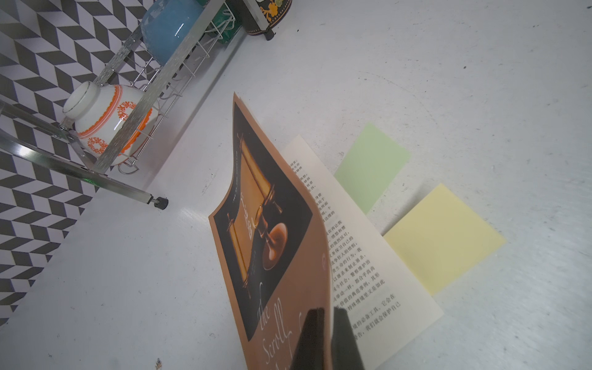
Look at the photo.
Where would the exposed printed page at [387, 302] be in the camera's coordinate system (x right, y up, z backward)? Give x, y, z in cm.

(6.3, -8.0, -15.8)

